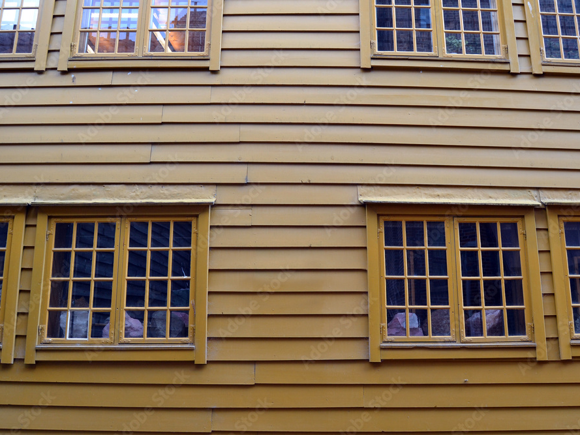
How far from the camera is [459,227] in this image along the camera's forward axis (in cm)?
462

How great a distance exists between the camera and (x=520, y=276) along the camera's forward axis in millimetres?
4548

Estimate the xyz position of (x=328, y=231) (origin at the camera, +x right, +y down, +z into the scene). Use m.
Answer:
(0.41, 0.15, 4.56)

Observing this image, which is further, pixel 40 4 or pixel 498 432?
pixel 40 4

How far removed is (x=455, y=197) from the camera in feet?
15.2

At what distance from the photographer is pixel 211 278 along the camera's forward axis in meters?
4.46

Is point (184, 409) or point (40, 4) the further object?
point (40, 4)

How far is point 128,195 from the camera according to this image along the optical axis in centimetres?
461

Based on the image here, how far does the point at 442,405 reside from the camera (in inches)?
171

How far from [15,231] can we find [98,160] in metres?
1.13

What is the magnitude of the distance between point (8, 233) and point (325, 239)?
3410 mm

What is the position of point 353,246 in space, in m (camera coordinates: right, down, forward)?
(0.67, 0.30, 4.54)

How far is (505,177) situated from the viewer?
4720 millimetres

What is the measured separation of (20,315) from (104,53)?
3.10 meters

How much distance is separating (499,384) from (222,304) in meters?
2.94

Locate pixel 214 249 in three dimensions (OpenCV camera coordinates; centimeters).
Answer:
(-80, 34, 452)

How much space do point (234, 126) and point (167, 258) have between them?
161 centimetres

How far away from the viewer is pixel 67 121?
4819mm

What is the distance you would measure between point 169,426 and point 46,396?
129cm

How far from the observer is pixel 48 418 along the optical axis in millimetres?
4331
